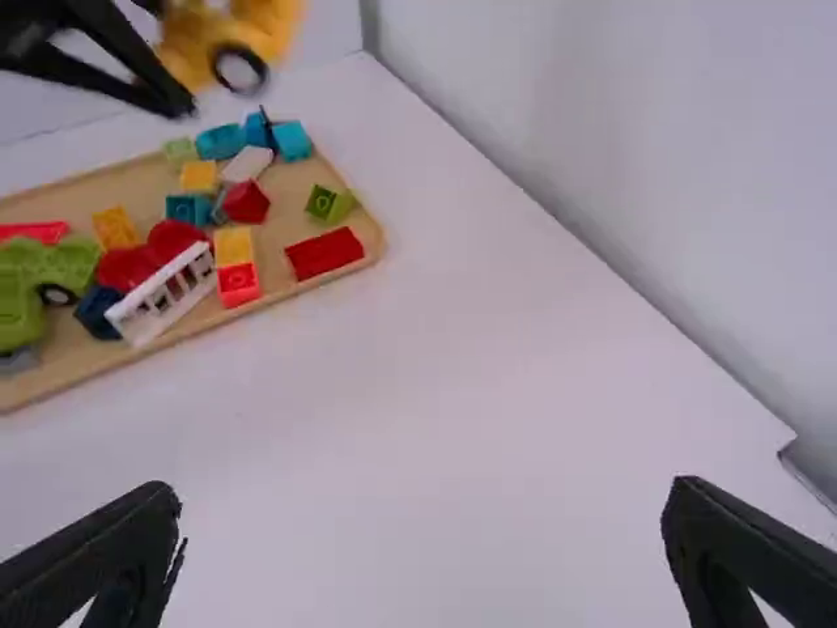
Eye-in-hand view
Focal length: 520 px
> Along the gripper's forward direction, how far do the fingertips have left to the red block at (323, 254), in centimeters? Digits only.
37
> hmm, the red block at (323, 254)... left of my hand or right?
left
